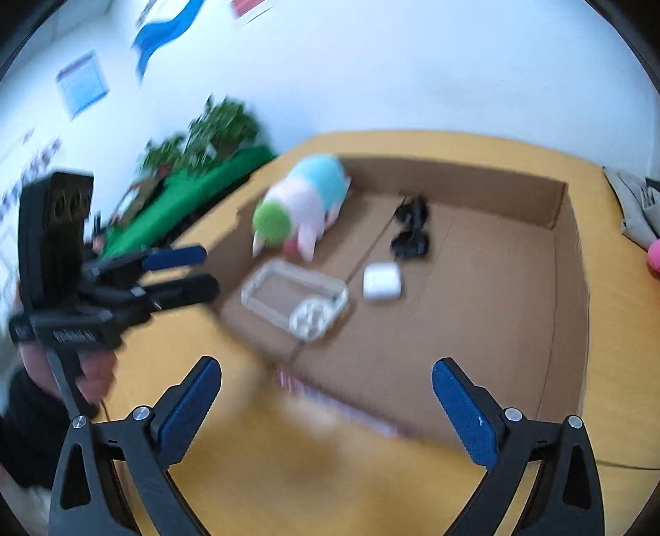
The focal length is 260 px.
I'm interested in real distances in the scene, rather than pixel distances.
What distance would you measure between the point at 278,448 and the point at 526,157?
0.778 meters

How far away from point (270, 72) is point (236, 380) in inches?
47.33

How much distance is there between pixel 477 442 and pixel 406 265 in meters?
0.273

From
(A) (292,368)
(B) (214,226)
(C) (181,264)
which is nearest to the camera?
(C) (181,264)

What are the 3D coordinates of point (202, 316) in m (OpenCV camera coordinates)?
(-0.207, 0.076, 0.375)

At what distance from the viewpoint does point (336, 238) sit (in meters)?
0.400

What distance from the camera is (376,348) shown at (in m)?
0.251

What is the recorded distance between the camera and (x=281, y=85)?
91.8 centimetres

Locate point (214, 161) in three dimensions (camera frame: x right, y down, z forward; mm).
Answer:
(-598, -566, 1161)

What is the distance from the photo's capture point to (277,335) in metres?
0.299

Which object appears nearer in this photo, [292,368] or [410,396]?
[410,396]

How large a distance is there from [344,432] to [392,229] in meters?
0.288

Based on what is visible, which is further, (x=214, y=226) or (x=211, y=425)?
(x=214, y=226)

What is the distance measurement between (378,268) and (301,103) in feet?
3.219

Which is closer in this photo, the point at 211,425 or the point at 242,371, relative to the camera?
the point at 211,425

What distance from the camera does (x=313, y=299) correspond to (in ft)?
1.037

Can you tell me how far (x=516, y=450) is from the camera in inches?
1.71

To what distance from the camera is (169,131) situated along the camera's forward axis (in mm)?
1737

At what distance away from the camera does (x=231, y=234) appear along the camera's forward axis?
38.2 cm

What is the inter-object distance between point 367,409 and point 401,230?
0.832 feet

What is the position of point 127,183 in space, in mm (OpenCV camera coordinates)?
(-1702, -750, 1579)

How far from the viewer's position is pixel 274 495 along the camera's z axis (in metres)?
0.163

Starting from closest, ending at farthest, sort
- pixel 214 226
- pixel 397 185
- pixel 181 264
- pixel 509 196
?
pixel 181 264 → pixel 509 196 → pixel 397 185 → pixel 214 226
